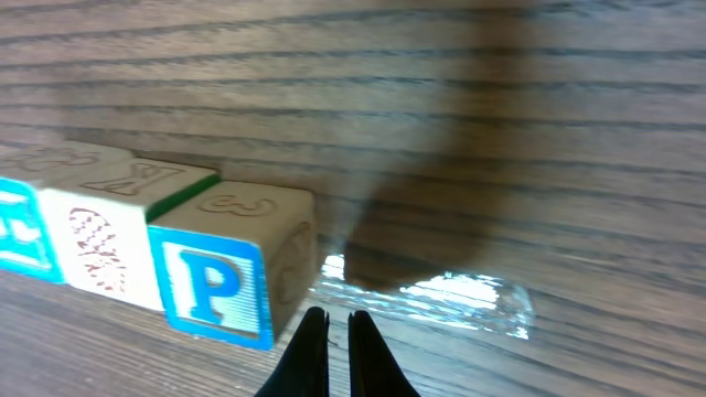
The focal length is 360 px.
- How far do the fingertips need to slide left or right to match up with the white pineapple-picture cube seen at (102, 205)? Answer in a sentence.
- It's 2.3 inches left.
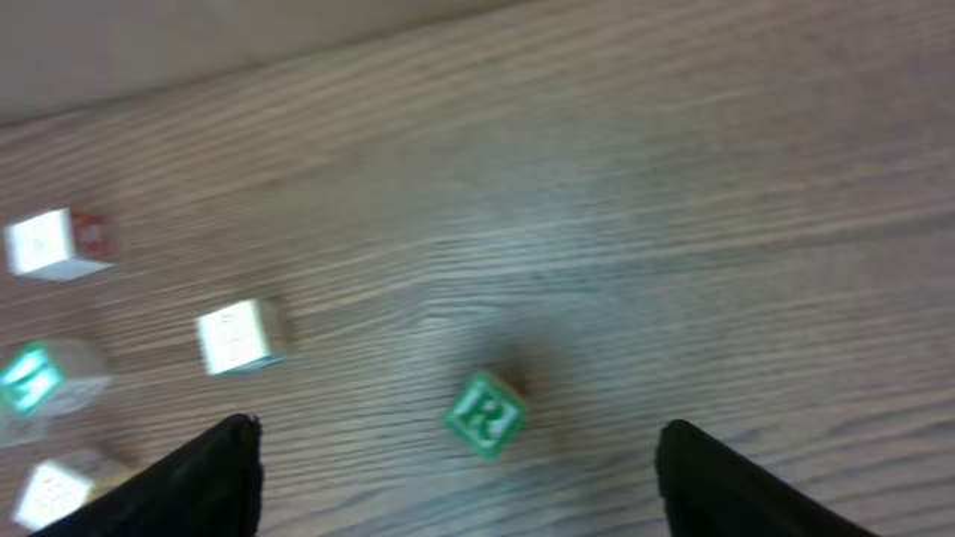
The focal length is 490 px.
- How far do the fingertips need to slide left or right to match up with the green-faced cube seen at (485, 416)? Answer in a sentence.
- It's 0.2 inches right.
